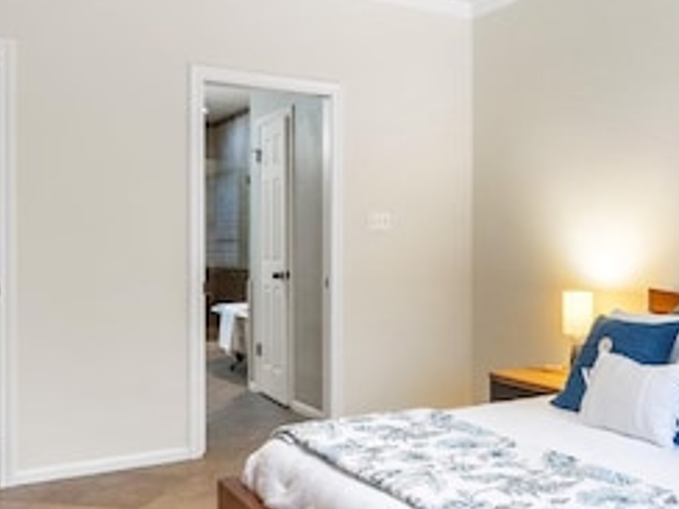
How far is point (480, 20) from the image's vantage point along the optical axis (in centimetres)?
495

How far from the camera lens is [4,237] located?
396 cm

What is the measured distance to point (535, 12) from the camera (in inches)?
175

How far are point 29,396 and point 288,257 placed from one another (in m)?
2.03

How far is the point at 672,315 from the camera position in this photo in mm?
3220

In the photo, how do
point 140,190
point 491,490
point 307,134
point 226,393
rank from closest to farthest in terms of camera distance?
point 491,490 → point 140,190 → point 307,134 → point 226,393

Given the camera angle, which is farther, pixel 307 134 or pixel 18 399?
pixel 307 134

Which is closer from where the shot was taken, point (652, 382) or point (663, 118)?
point (652, 382)

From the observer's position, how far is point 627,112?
3799 mm

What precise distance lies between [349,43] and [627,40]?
1.63 m

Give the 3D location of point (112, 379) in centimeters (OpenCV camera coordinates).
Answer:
(-109, 62, 420)

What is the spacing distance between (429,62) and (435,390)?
6.69ft

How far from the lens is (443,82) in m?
4.97

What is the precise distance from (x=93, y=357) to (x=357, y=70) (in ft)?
6.96

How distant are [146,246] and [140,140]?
21.0 inches

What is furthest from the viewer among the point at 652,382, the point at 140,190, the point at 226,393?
the point at 226,393

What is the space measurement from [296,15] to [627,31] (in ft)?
6.00

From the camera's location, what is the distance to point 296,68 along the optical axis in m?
4.55

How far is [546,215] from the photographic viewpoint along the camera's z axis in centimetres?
436

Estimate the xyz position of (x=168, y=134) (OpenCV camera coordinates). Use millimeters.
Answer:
(-847, -618, 4263)

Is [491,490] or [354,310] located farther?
[354,310]

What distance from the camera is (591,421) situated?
268cm

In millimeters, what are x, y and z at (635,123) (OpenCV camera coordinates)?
(1458, -642, 3751)
